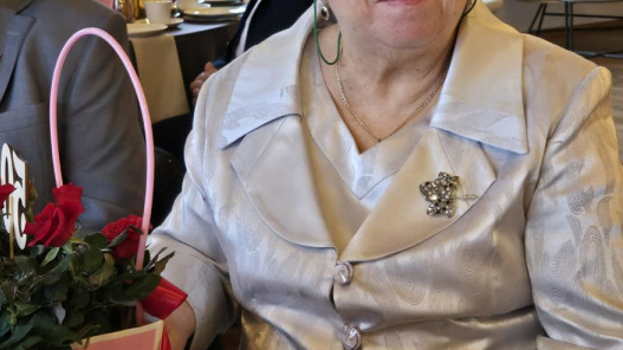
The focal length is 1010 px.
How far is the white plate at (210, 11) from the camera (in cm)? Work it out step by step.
Opposite edges: (183, 13), (244, 11)
Physical size ≈ 25.3 cm
Size in pixels = sqrt((244 - 183)^2 + (13 - 11)^2) = 61 px
Depth = focal length * physical size / size in pixels = 1010 * 25.3 / 61 = 418.9 cm
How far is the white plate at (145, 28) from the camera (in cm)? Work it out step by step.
Opposite edges: (127, 29), (168, 26)
Physical size ≈ 15.0 cm
Size in pixels = sqrt((168 - 127)^2 + (29 - 26)^2) = 41 px
Depth = focal length * physical size / size in pixels = 1010 * 15.0 / 41 = 369.5 cm
